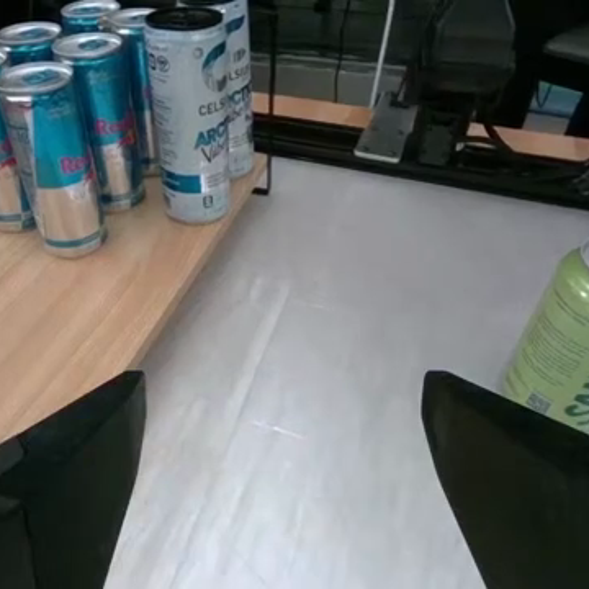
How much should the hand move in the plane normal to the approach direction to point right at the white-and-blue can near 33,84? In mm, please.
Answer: 138 to the left / 70 up
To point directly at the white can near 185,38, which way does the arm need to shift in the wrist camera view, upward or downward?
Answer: up
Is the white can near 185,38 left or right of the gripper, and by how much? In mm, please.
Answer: 42 to the left
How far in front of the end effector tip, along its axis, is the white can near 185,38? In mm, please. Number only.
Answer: 286
